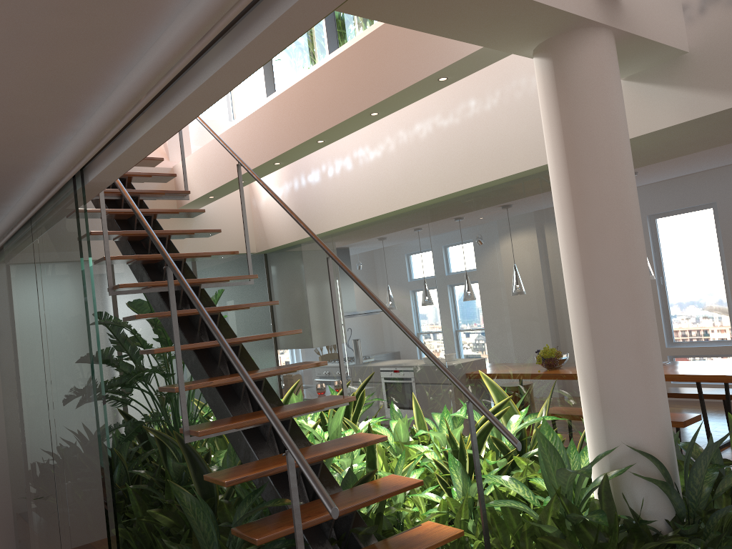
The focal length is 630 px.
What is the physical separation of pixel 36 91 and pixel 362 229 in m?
3.39

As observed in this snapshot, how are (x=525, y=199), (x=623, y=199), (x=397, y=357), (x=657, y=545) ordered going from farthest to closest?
(x=397, y=357)
(x=525, y=199)
(x=623, y=199)
(x=657, y=545)

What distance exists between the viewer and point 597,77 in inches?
98.2

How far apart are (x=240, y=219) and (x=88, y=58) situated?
4513 mm

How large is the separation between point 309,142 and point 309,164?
4.28 feet

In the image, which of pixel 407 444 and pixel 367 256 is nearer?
pixel 407 444

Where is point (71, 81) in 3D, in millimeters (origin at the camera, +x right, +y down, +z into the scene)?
(-869, -569, 1872)

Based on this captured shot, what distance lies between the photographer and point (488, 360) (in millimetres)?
4196

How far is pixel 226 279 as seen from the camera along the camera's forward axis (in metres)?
3.47

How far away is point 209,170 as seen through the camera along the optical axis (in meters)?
5.26

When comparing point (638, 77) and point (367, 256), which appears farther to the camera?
point (367, 256)

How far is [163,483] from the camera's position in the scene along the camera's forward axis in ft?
12.0

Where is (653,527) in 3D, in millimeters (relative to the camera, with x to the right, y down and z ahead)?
(1089, 956, 2399)

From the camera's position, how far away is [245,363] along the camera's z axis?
312 cm

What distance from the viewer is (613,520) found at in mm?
2290

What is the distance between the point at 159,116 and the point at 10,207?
180cm

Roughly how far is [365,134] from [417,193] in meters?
0.74

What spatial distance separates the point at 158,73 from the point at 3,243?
115 inches

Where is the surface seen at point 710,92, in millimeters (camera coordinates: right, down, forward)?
(1561, -825, 2874)

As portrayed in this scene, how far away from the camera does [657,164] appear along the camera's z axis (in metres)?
5.50

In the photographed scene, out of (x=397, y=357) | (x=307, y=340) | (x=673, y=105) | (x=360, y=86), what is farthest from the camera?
(x=307, y=340)

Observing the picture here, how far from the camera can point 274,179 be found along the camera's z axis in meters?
5.92

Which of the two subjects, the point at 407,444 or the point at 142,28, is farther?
the point at 407,444
